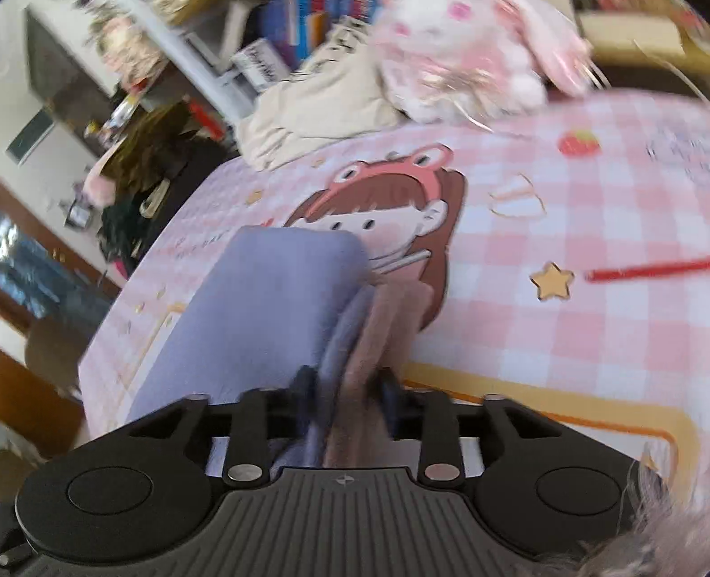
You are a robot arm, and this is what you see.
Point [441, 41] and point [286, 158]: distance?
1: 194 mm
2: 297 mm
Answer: 2: 297 mm
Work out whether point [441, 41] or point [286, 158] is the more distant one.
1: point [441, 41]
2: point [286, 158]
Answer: 2: point [286, 158]
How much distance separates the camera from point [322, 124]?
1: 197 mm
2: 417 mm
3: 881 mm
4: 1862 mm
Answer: 2: 417 mm
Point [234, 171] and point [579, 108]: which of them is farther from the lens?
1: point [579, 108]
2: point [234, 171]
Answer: 2: point [234, 171]
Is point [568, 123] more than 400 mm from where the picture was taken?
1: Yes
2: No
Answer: 2: No
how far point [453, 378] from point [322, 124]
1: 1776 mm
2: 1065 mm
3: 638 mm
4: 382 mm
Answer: 4: 382 mm
